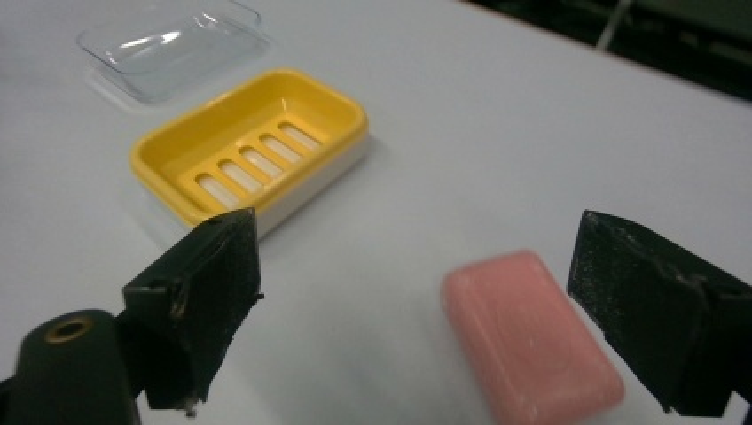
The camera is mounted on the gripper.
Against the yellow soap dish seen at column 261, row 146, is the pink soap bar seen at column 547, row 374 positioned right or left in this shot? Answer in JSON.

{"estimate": "right"}

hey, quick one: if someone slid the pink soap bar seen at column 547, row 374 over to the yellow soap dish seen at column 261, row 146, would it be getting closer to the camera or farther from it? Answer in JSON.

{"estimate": "farther"}

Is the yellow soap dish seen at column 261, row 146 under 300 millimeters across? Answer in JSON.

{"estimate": true}

